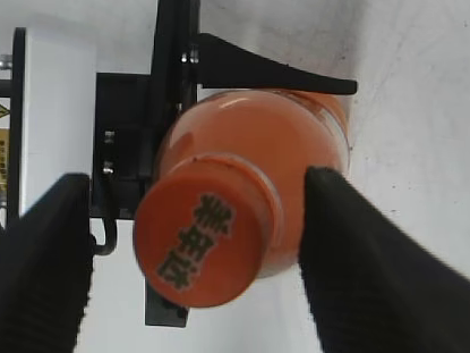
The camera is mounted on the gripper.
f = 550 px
The orange cap sits 0.113 m from the camera.
The span of the orange cap from edge to edge is 0.028 m.
